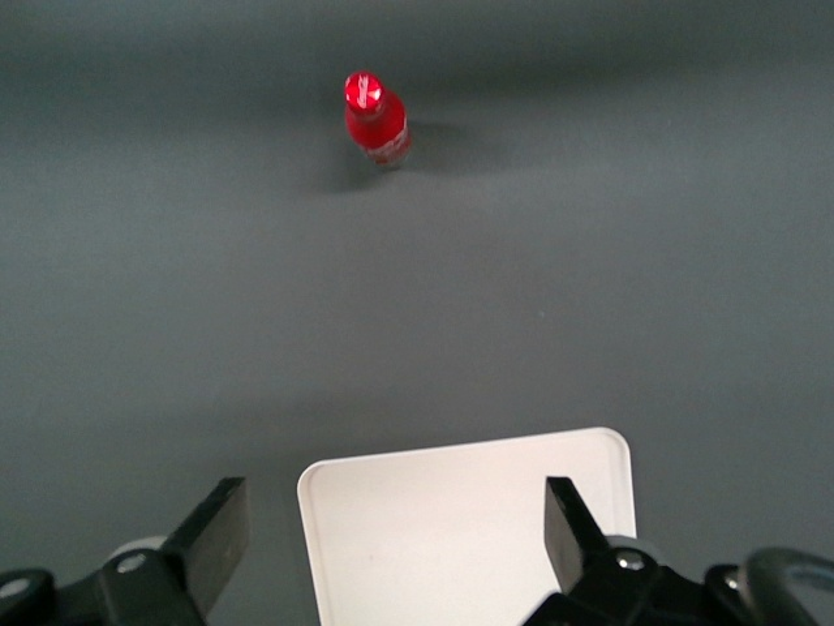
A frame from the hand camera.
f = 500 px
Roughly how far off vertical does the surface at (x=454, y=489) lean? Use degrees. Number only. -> 89
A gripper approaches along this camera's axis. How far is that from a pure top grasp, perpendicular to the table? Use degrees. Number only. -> 7
